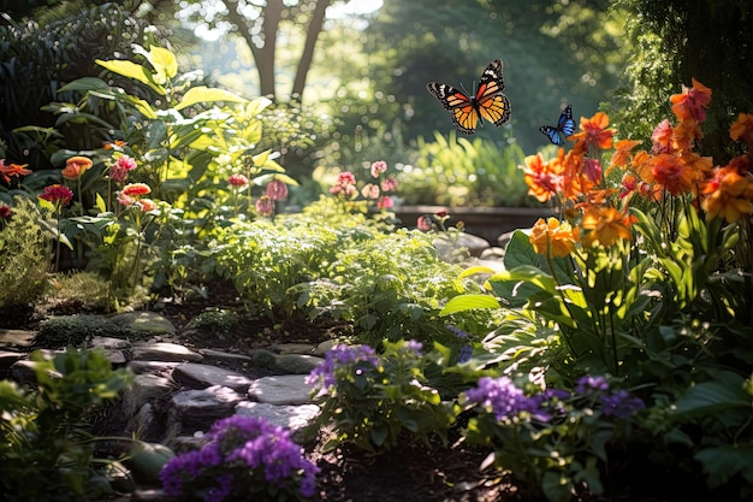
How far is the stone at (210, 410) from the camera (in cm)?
334.4
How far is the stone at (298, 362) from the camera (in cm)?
405.5
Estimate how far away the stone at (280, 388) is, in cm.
357.7
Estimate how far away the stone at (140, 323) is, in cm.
444.1
